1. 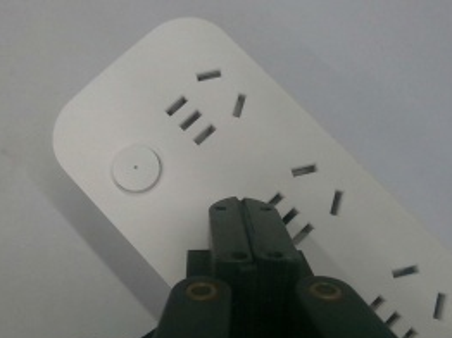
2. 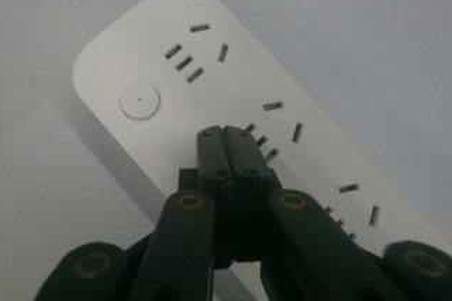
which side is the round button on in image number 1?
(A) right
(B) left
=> B
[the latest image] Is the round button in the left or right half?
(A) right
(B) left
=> B
